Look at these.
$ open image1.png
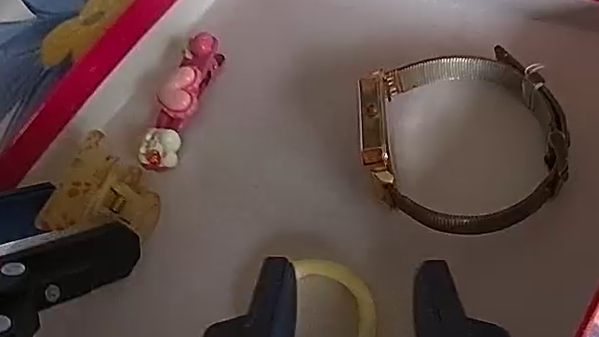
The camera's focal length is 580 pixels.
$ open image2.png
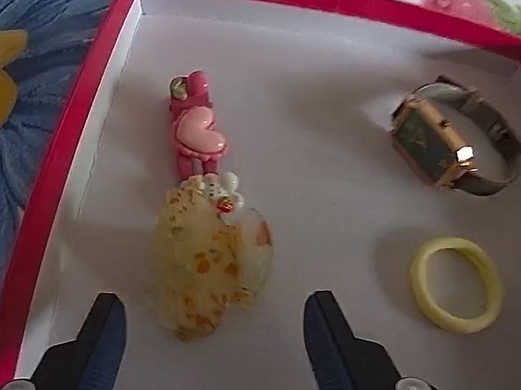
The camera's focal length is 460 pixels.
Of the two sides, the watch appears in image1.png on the right.
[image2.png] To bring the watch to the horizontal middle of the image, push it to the left.
